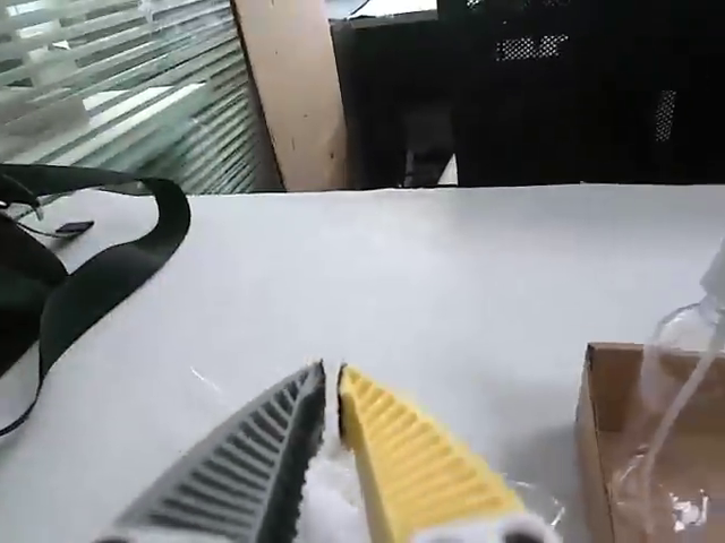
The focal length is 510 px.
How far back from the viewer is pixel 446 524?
0.083 m

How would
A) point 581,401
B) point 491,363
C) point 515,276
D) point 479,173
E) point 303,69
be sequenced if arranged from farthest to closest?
point 303,69 > point 479,173 > point 515,276 > point 491,363 > point 581,401

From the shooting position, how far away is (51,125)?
603 mm

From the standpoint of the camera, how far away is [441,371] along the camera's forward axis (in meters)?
0.283

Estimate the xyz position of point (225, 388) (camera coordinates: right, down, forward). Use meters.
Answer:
(-0.079, 0.067, 0.297)

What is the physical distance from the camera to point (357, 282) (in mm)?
365

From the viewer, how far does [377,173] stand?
1.752 meters

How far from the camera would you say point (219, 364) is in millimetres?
314

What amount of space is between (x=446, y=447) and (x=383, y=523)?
20 mm

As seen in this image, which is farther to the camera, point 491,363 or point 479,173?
point 479,173

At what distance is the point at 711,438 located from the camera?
0.223 meters

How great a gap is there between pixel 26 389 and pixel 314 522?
21.8 cm

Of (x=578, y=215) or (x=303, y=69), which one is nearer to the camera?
(x=578, y=215)

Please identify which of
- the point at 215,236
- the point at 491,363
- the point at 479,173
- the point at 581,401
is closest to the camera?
the point at 581,401

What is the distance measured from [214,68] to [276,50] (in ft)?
0.624

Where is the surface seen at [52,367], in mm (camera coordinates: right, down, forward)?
(-201, 61, 334)

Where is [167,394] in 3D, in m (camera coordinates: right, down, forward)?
(-0.114, 0.070, 0.300)

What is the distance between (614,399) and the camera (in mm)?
224

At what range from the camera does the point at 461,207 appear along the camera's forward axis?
0.429 metres

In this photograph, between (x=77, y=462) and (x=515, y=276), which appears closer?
(x=77, y=462)

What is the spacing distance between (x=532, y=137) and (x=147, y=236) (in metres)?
0.411

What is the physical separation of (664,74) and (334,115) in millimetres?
953

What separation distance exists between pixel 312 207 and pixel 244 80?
579 mm
